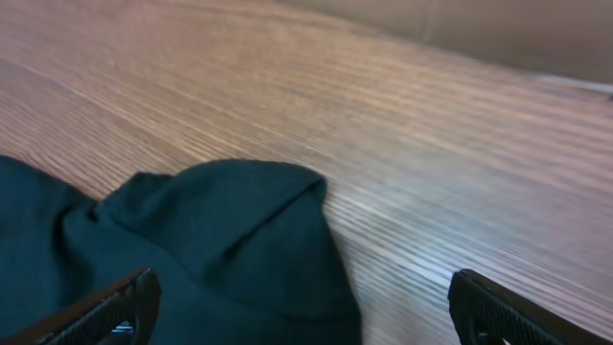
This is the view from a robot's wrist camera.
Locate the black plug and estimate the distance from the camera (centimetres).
not in view
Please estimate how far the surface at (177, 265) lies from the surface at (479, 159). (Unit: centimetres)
~21.4 cm
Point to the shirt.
(230, 230)
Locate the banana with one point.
can't see any banana
